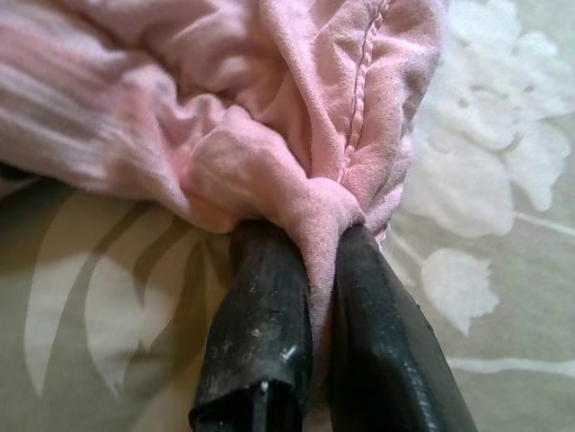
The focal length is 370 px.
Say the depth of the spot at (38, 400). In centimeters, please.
I'd estimate 9.0cm.
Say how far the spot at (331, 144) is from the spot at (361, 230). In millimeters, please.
They're about 26mm apart.
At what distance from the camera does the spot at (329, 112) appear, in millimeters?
Estimated at 98mm.
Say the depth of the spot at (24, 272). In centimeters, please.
Roughly 9.4cm from the viewpoint.
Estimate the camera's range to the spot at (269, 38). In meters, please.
I'd say 0.102m.
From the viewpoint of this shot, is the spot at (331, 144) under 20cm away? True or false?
True
